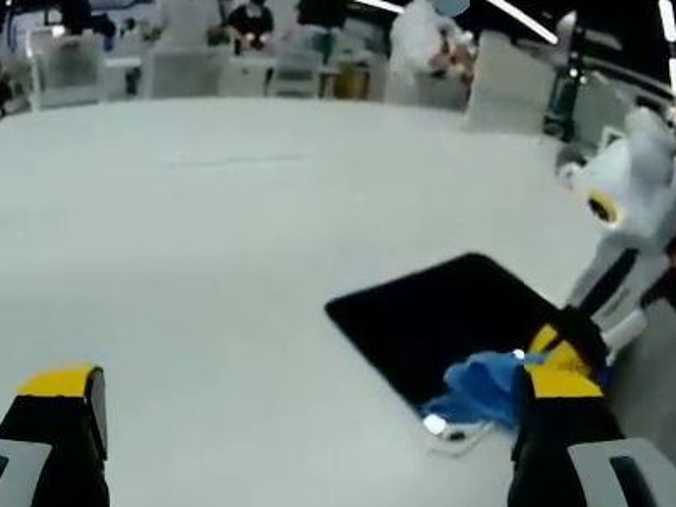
1. How far is point column 107, row 76 from where the picture was taken? (Unit: centimeters)
157.0 centimeters.
2. How far is point column 232, row 416 from where the picture was taken? (Unit: centimeters)
20.3 centimeters.
3. How far is point column 489, row 4 from where the picture was taken? (Unit: centimeters)
369.8 centimeters.
4. How far is point column 181, row 254 from where the picture was taken? (Unit: centimeters)
33.2 centimeters.
5. How far is point column 264, row 29 from where the picture was taken? (Unit: centimeters)
284.5 centimeters.
6. How far is point column 158, row 348 from where the picture was taken? (Unit: centimeters)
23.1 centimeters.
7. Can you tell how far point column 354, row 409 is from the camera? (Unit: centimeters)
22.5 centimeters.
